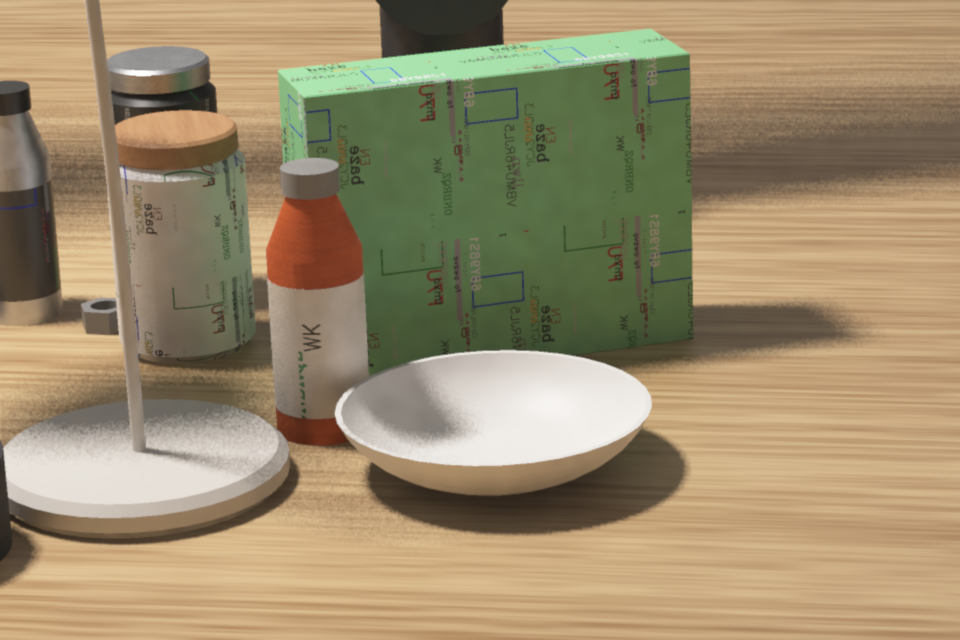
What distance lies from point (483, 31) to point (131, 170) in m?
0.30

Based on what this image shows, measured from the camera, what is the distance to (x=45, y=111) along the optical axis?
85.74 inches

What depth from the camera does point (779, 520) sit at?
142.7 centimetres

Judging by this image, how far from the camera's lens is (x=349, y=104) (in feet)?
5.14

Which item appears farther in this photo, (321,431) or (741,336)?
(741,336)

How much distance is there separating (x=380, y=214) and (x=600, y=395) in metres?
0.16

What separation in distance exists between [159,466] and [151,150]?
222 millimetres

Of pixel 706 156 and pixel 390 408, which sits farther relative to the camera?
pixel 706 156

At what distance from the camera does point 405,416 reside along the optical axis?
5.040 ft

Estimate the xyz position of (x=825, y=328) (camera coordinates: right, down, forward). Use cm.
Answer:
(19.5, 0.5, 167.9)

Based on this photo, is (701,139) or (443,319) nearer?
(443,319)

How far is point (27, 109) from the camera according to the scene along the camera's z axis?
170.6 cm

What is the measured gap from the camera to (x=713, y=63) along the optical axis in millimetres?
2240

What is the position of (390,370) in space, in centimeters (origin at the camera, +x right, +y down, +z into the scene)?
(-4.7, 2.6, 154.4)

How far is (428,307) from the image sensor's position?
5.301ft

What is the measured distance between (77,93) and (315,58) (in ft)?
0.63

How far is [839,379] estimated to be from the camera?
1603mm
